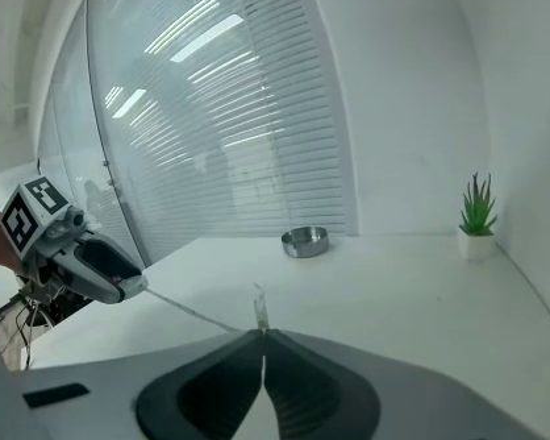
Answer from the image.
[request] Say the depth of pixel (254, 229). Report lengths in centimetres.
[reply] 59.1 cm.
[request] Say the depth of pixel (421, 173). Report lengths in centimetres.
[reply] 34.0 cm.
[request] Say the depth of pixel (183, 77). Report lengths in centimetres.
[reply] 49.6 cm.
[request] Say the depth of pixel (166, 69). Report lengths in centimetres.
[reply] 50.6 cm.
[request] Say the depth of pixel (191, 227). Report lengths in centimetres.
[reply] 70.1 cm.
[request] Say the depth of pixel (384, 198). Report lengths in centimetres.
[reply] 38.9 cm.
